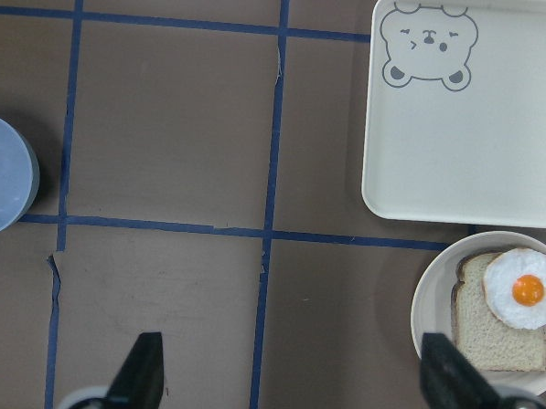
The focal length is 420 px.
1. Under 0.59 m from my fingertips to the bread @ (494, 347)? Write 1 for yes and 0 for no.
1
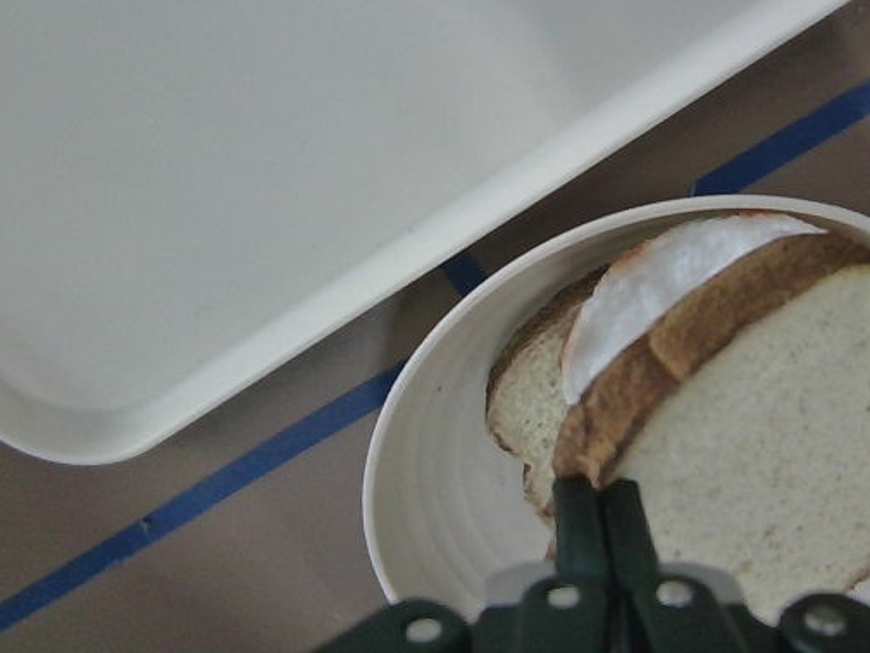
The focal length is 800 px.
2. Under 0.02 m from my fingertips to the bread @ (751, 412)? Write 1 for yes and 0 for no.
0
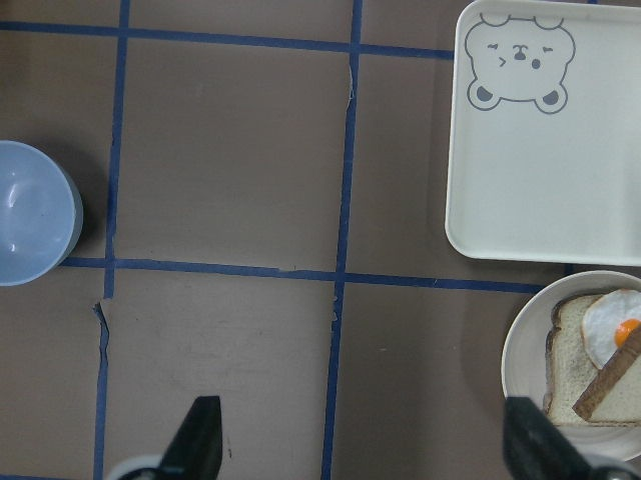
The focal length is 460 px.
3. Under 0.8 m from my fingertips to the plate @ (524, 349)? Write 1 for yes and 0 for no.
1
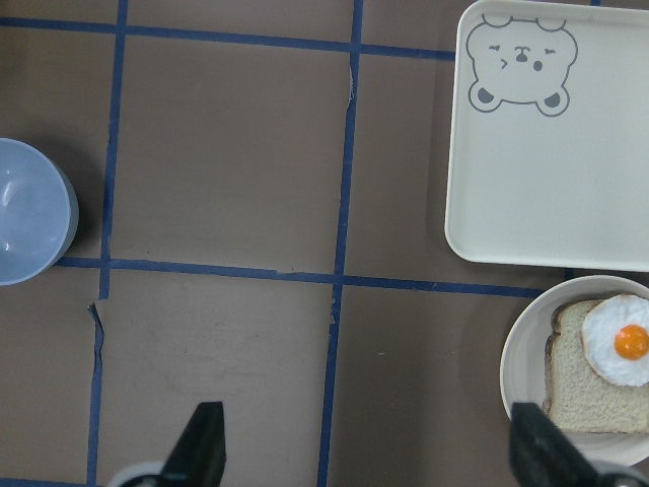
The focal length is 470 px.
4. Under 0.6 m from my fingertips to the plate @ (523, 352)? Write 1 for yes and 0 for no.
1
